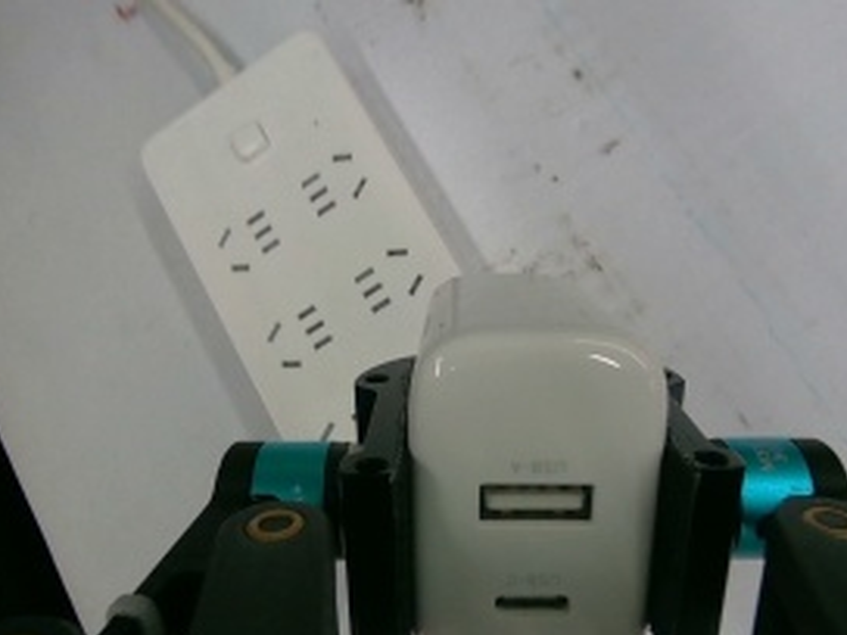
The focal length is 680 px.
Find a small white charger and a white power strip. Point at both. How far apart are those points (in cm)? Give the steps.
Small white charger: at (537, 387), depth ≈ 7.8 cm
White power strip: at (316, 250), depth ≈ 24.7 cm
Gap across the image ≈ 7.3 cm
Depth gap = 24.7 - 7.8 = 16.9 cm
Distance = √(gap across the image² + depth gap²) = √(7.3² + 16.9²) = 18.4 cm
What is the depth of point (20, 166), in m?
0.314
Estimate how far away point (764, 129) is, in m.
0.244
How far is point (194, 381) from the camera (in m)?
0.286
